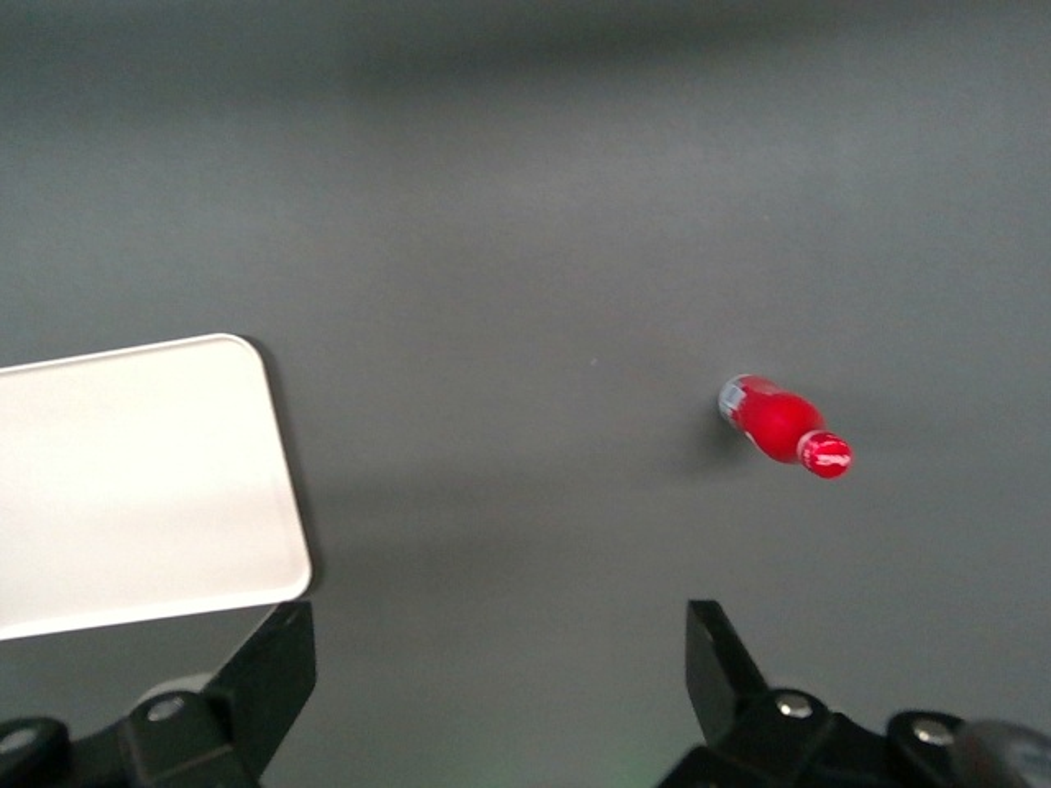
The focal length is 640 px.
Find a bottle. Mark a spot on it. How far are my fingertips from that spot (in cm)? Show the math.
Where the fingertips would meet: at (493, 612), depth ≈ 15.5 cm
Bottle: at (775, 417), depth ≈ 45.6 cm
Forward = object depth − fingertip depth = 45.6 − 15.5 = 30.1 cm
Right of the fingertips ≈ 18.5 cm
Down from the fingertips ≈ -3.7 cm
Distance = √(forward² + right² + down²) = √(30.1² + 18.5² + (-3.7)²) = 35.5 cm
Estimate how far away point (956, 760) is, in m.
0.08
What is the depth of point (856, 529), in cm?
60.4
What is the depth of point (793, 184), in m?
0.55
